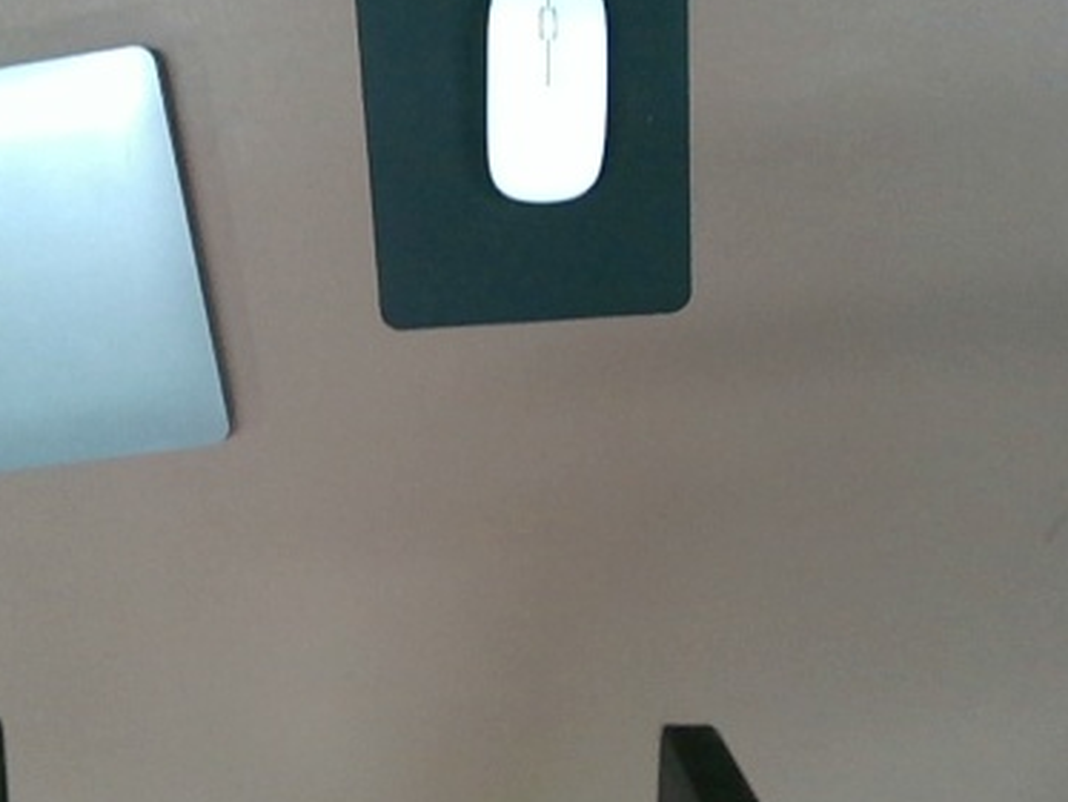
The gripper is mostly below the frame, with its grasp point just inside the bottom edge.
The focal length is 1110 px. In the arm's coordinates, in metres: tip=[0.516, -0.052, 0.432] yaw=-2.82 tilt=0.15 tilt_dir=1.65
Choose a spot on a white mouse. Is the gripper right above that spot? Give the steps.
White mouse: pixel (548, 84)
Spot straight below the gripper: (411, 283)
Gap right in the picture ≈ 0.070 m
Gap up in the picture ≈ 0.101 m
Picture right, in the arm's axes = (cos(yaw), sin(yaw)) = (cos(-2.82), sin(-2.82)) = (-0.949, -0.316)
Picture up, in the arm's axes = (-sin(yaw), cos(yaw)) = (0.316, -0.949)
Move = gap right * picture right + gap up * picture up = 0.070 * (-0.949, -0.316) + 0.101 * (0.316, -0.949) = (-0.035, -0.118) m
Target = tip + move = (0.516, -0.052) + (-0.035, -0.118) = (0.481, -0.170) m
Distance to move = sqrt((-0.035)^2 + (-0.118)^2) = 0.123 m
Lined up (within 0.02 m)? 0.123 >= 0.02, so no
